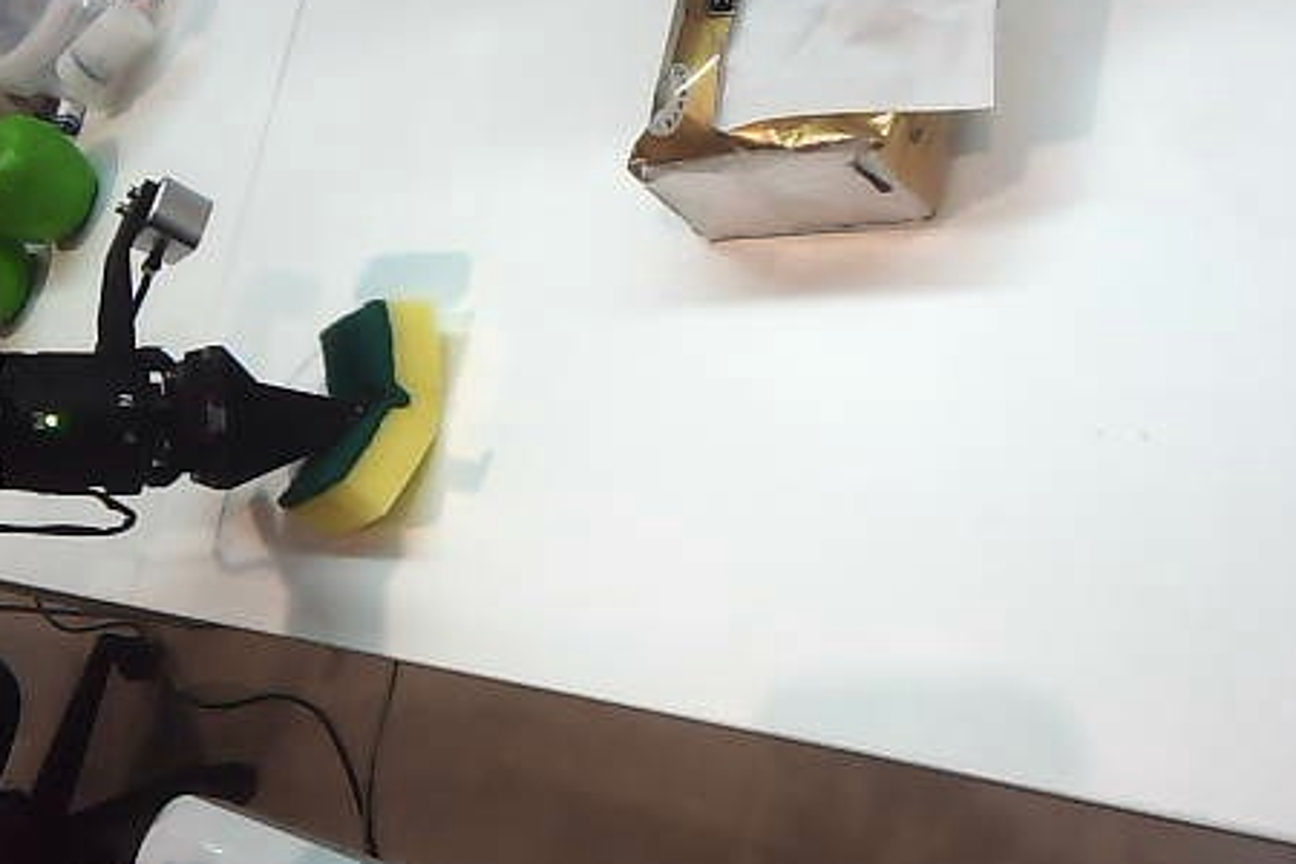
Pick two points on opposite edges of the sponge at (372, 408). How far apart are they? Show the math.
True span ≈ 10.6 cm
Edges: (342, 530), (400, 301)
Apparent span = √((400 − 342)² + (530 − 301)²) = 236 px
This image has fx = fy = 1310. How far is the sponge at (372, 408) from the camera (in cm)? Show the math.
Distance = focal length × true span ÷ apparent span = 1310 × 10.6 ÷ 236 = 58.8 cm
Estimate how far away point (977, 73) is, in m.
0.392
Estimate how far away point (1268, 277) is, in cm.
35.7
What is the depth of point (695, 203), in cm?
46.7
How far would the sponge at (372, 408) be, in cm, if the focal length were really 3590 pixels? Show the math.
Distance = focal length × true span ÷ apparent span = 3590 × 10.6 ÷ 236 = 161.2 cm
